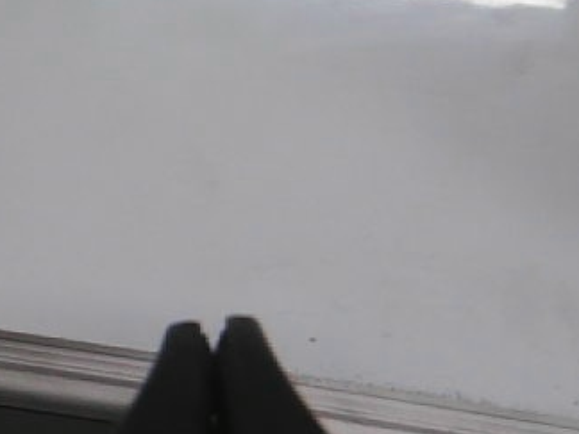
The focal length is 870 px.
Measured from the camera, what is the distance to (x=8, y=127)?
285 mm

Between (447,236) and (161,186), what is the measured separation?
9.4 centimetres

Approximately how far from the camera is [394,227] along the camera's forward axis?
0.944 ft

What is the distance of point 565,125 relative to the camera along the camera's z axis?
0.299 m

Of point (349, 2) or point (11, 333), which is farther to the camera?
point (349, 2)

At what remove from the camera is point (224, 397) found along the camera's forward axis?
3.68 inches

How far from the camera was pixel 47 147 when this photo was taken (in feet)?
0.935

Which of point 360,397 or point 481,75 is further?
point 481,75

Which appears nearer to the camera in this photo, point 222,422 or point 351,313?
point 222,422

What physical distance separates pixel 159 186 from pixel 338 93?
68mm

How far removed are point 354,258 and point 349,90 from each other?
5.7 centimetres

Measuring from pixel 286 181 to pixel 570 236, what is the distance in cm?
9.2

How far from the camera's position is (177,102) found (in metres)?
0.291

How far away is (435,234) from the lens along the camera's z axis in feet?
0.946

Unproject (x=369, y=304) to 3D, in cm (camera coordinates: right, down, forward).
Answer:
(2.5, 2.7, 28.2)

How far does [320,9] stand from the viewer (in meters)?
0.302

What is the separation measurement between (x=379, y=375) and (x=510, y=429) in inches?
1.56

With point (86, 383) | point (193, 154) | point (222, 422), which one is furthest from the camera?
point (193, 154)

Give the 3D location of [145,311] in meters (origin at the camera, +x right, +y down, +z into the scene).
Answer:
(-0.045, 0.030, 0.276)

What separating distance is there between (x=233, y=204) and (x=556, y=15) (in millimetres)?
130

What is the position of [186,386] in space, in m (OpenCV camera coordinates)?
(-0.011, 0.018, 0.095)

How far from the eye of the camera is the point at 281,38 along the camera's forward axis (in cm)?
29.9

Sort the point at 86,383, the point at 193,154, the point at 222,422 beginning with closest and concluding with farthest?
1. the point at 222,422
2. the point at 86,383
3. the point at 193,154
